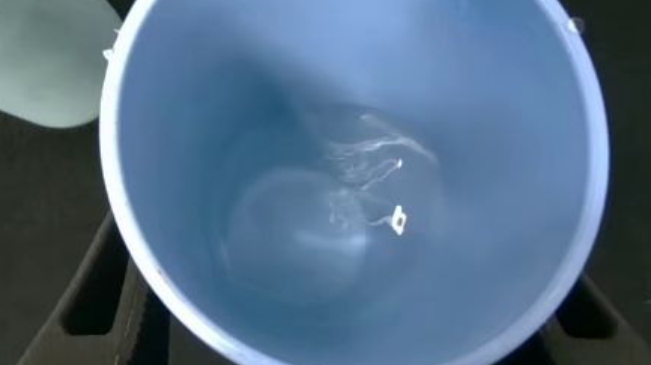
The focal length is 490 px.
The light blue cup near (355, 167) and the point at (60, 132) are 170mm apart.
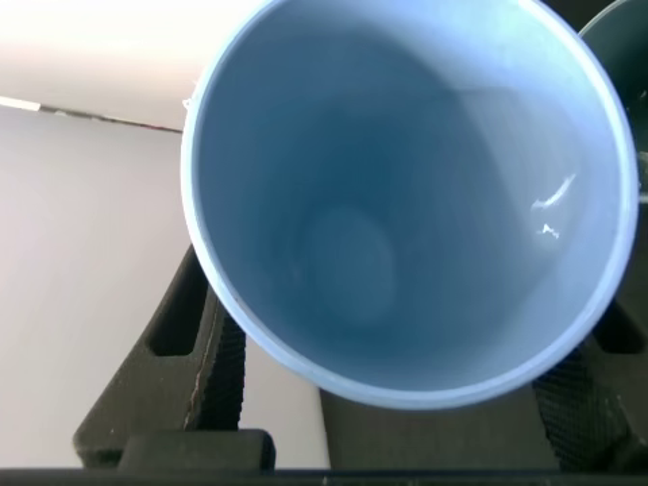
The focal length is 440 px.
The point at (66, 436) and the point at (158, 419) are 333mm apart.
